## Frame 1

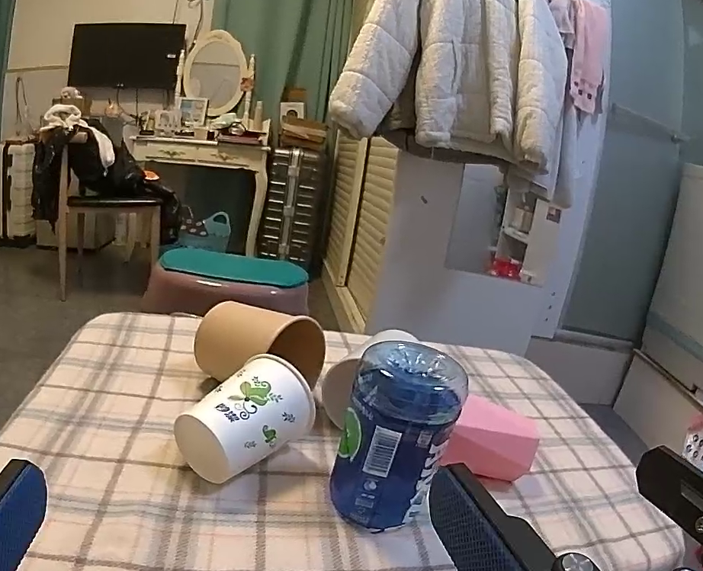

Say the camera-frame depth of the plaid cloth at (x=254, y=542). 0.8 feet
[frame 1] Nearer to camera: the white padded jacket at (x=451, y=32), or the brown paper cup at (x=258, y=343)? the brown paper cup
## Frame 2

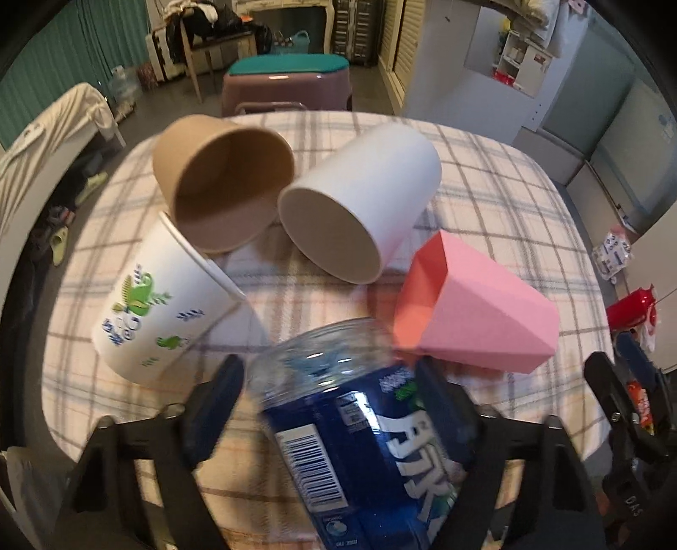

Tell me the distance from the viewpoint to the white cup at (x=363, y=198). 0.4 feet
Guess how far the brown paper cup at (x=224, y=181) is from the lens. 0.7 feet
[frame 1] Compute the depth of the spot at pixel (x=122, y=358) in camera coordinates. 1.4 feet
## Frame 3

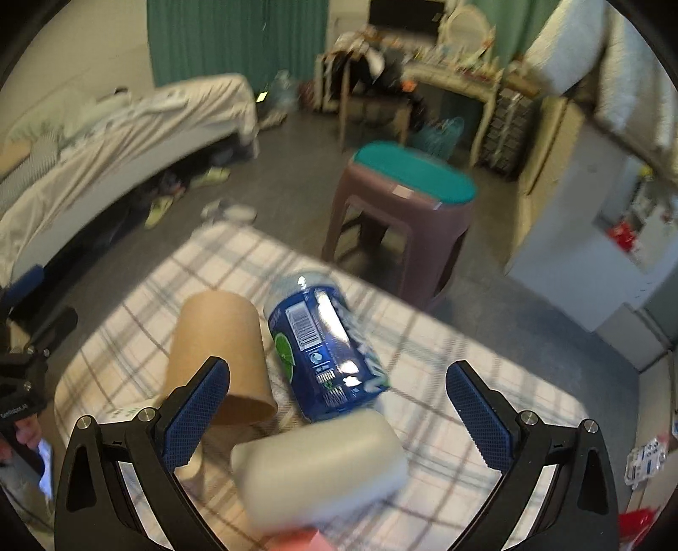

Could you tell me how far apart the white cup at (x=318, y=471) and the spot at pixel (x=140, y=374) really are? 0.7 feet
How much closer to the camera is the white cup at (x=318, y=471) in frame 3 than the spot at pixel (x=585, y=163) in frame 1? 4.4 feet
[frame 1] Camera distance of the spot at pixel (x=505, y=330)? 5.2 feet
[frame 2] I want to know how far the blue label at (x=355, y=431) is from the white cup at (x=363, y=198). 0.3 feet
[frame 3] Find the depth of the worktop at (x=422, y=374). 0.7 feet
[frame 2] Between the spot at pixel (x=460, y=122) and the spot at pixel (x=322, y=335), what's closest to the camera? the spot at pixel (x=322, y=335)
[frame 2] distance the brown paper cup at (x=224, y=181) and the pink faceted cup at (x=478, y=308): 0.7 feet
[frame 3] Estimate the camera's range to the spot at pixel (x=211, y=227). 1.1 feet
